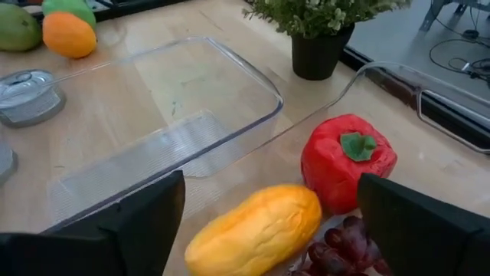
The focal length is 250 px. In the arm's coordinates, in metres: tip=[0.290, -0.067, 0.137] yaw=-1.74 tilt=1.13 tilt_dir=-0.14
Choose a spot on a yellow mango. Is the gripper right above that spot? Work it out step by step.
Yellow mango: at (256, 228)
Where the gripper would land: (268, 253)
Error right in the image ≈ -0.008 m
Error up in the image ≈ 0.015 m
Image right, in the arm's axes = (cos(yaw), sin(yaw)) = (cos(-1.74), sin(-1.74)) = (-0.168, -0.986)
Image up, in the arm's axes = (-sin(yaw), cos(yaw)) = (0.986, -0.168)
Move = error right * image right + error up * image up = -0.008 * (-0.168, -0.986) + 0.015 * (0.986, -0.168) = (0.016, 0.005) m
New position = tip + move = (0.290, -0.067) + (0.016, 0.005) = (0.306, -0.062) m
Distance to move = sqrt(0.016^2 + 0.005^2) = 0.017 m
Lined up (within 0.02 m)? 0.017 < 0.02, so yes
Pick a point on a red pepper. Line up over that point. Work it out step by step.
Red pepper: at (348, 160)
Where the gripper would land: (268, 253)
Error right in the image ≈ 0.065 m
Error up in the image ≈ 0.059 m
Image right, in the arm's axes = (cos(yaw), sin(yaw)) = (cos(-1.74), sin(-1.74)) = (-0.168, -0.986)
Image up, in the arm's axes = (-sin(yaw), cos(yaw)) = (0.986, -0.168)
Move = error right * image right + error up * image up = 0.065 * (-0.168, -0.986) + 0.059 * (0.986, -0.168) = (0.047, -0.074) m
New position = tip + move = (0.290, -0.067) + (0.047, -0.074) = (0.337, -0.141) m
Distance to move = sqrt(0.047^2 + (-0.074)^2) = 0.088 m
Lined up before moving (within 0.02 m)? 0.088 >= 0.02, so no
